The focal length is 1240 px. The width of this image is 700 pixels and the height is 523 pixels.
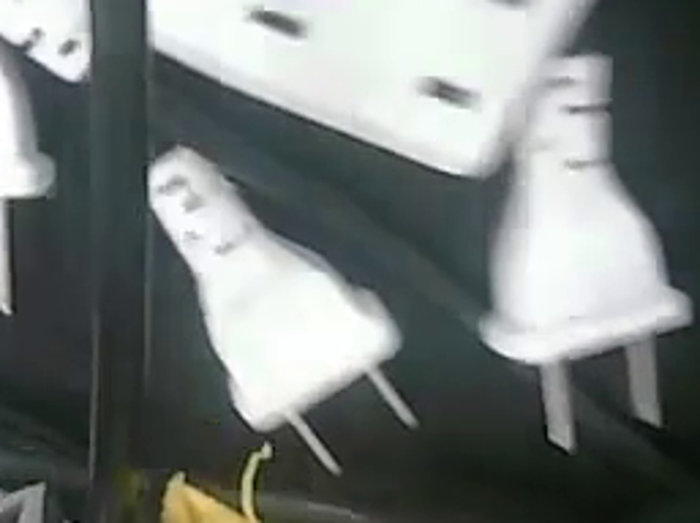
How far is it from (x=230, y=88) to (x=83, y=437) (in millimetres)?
57

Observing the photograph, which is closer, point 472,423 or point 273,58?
point 273,58

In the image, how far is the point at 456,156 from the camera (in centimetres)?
15.3

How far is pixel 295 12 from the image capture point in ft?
0.467

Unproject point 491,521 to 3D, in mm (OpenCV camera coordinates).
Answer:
(22, 40, 193)

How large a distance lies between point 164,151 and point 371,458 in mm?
58

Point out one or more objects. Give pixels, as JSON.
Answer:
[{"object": "black cable", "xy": [115, 333]}]

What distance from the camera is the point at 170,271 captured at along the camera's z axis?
169 mm

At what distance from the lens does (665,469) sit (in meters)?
0.194

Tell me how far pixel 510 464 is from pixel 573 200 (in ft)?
0.145

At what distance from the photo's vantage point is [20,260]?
0.544 feet

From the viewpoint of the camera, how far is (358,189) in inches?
6.57

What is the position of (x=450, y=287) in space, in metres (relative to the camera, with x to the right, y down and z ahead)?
(0.014, 0.004, 0.174)

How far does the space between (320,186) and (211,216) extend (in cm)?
1.6

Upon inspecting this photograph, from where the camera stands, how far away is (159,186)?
15.5cm

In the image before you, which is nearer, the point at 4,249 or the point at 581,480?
the point at 4,249

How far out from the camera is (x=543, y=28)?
5.76 inches

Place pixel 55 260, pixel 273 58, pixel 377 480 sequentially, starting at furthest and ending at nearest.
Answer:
pixel 377 480
pixel 55 260
pixel 273 58
